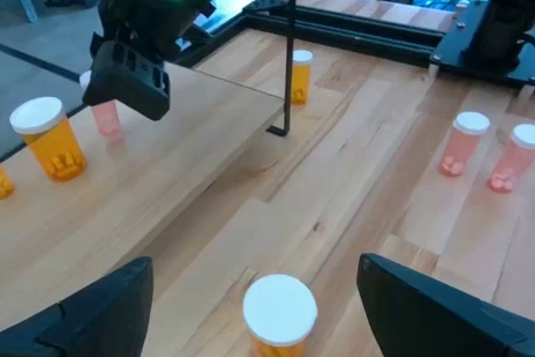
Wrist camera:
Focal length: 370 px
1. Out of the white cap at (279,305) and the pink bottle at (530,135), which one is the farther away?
The pink bottle
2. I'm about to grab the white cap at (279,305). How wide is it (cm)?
About 4 cm
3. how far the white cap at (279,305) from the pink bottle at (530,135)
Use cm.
About 27 cm
